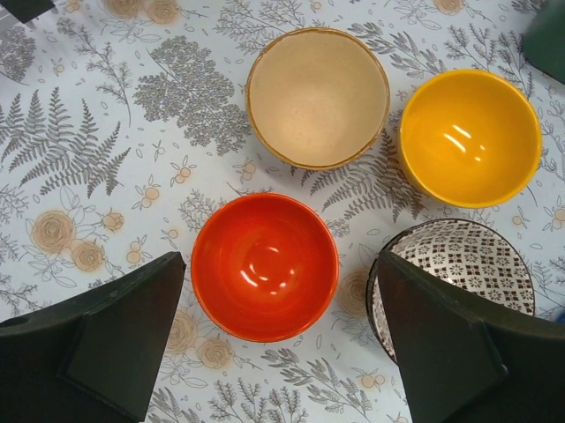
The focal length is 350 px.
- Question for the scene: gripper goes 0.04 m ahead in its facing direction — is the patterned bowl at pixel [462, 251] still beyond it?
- Yes
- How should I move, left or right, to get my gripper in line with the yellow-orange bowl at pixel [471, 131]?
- Right
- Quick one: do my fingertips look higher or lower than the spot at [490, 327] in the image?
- Higher
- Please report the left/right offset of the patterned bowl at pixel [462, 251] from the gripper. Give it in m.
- Right 0.143 m
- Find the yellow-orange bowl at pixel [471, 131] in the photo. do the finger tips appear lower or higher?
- Lower
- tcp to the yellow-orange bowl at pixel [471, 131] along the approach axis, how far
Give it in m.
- 0.167 m
